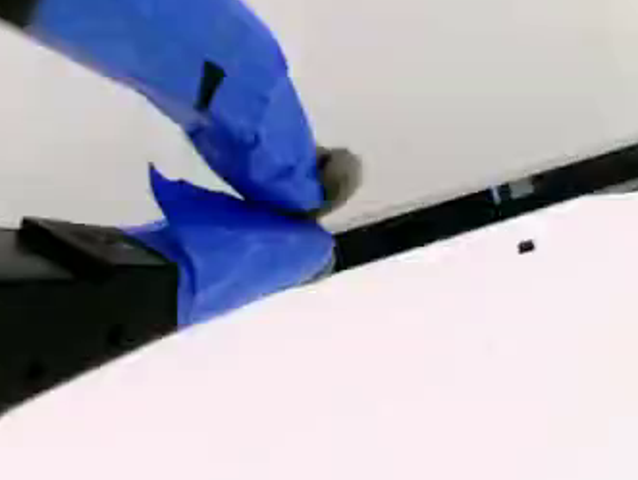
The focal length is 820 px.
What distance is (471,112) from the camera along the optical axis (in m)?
1.014

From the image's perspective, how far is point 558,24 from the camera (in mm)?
1024

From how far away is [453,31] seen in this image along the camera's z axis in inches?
39.22

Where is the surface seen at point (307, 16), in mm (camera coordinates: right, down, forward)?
(-11, -281, 958)

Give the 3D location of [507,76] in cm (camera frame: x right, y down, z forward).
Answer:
(23.6, -22.5, 101.8)

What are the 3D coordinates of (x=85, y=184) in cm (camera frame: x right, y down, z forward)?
(-24.1, -6.4, 90.9)

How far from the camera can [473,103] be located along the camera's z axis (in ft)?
3.322

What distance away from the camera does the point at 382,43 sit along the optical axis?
0.978 meters

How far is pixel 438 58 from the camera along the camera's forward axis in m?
0.996

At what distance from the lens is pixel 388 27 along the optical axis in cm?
97.8

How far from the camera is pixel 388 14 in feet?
3.203

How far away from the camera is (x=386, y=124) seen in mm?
993
